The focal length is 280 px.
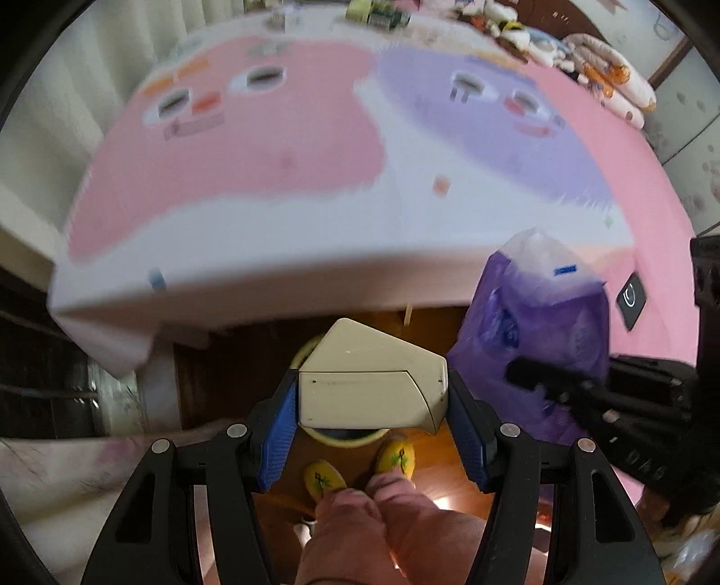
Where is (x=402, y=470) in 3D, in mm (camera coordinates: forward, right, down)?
(671, 91, 460)

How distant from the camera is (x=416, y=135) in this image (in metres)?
0.205

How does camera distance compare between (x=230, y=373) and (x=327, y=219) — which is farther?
(x=230, y=373)

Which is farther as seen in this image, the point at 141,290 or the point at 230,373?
the point at 230,373

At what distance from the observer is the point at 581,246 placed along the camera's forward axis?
8.10 inches

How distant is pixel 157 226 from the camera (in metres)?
0.155

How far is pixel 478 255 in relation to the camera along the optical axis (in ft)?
0.638

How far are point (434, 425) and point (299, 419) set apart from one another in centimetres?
5.1

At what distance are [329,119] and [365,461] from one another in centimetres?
81.9

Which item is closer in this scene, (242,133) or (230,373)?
(242,133)

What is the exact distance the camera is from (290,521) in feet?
2.094

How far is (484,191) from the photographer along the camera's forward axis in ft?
0.639

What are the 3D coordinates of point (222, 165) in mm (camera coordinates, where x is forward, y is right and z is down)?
(176, -117, -111)

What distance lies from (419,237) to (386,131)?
0.110 metres

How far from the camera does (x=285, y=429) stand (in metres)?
0.086

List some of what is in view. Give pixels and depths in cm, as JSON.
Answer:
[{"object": "cream box", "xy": [374, 387], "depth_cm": 10.2}, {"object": "bed", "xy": [270, 252], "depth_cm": 16.0}]

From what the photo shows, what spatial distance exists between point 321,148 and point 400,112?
0.307 ft

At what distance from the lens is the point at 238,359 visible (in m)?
0.767
